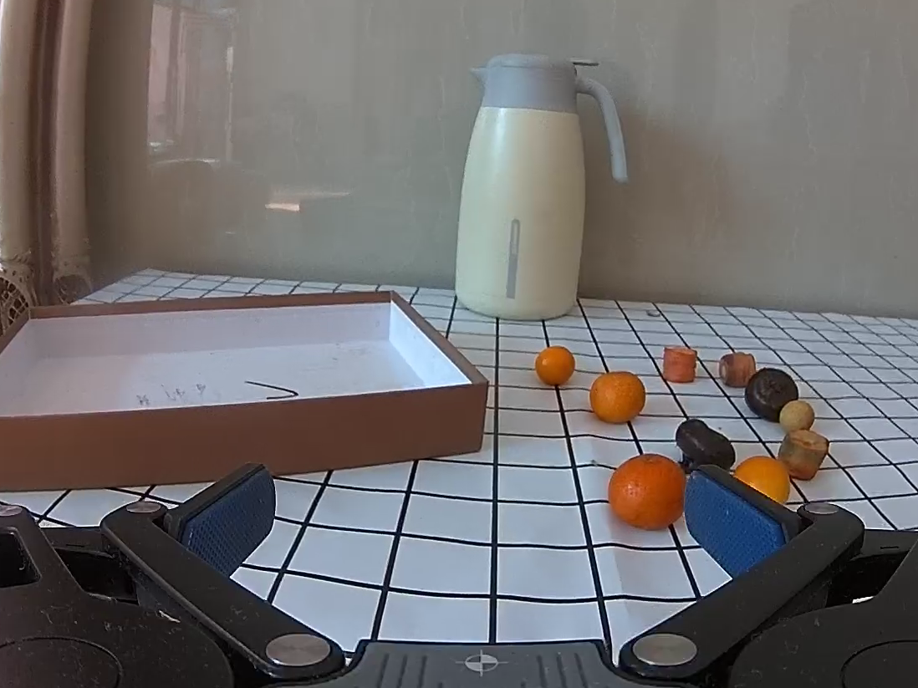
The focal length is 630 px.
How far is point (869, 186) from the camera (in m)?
0.727
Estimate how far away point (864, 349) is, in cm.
61.9
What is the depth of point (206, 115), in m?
0.733
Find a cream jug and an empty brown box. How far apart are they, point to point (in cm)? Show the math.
Cream jug: pixel (522, 190), depth: about 61.3 cm
Empty brown box: pixel (216, 378), depth: about 44.9 cm
Difference across the image: about 30.0 cm
Depth difference = 61.3 - 44.9 = 16.4 cm
Straight-line distance = sqrt(difference across the image^2 + depth difference^2) = sqrt(30.0^2 + 16.4^2) = 34.2 cm
